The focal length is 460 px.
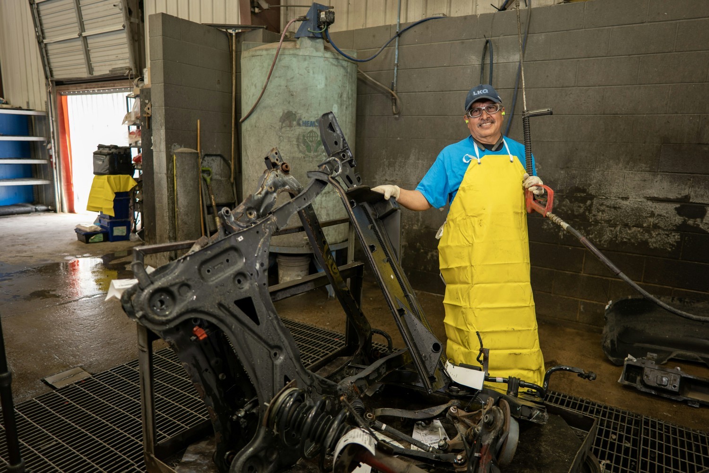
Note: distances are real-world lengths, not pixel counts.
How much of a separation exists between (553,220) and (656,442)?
121cm

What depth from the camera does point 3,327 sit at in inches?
136

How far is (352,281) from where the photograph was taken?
2654 millimetres

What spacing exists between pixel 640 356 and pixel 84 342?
3830 mm

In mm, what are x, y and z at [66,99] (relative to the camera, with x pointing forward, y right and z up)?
(8125, -5043, 2408)

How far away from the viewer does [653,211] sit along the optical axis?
3.50 metres

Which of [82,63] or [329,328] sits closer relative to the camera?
[329,328]

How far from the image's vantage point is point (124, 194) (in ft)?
20.5

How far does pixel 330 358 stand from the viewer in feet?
8.40

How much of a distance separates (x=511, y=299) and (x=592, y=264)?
6.04 ft

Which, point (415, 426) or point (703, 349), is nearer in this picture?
point (415, 426)

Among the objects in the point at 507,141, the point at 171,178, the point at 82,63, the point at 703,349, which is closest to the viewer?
the point at 507,141

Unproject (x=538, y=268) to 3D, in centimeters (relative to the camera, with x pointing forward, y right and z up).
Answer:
(399, 158, -27)

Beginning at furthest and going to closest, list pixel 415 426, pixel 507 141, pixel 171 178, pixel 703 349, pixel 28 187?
pixel 28 187, pixel 171 178, pixel 703 349, pixel 507 141, pixel 415 426

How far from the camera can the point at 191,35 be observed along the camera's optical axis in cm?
464

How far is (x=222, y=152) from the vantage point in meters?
5.14

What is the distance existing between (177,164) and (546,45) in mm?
3479

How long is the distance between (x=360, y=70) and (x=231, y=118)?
5.23ft

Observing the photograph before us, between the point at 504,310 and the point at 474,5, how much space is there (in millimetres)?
3012

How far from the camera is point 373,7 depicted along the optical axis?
14.9ft

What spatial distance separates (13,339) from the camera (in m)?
3.22

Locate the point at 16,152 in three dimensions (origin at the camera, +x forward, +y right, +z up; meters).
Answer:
(8.55, -6.24, 1.55)

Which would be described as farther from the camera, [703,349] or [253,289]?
[703,349]
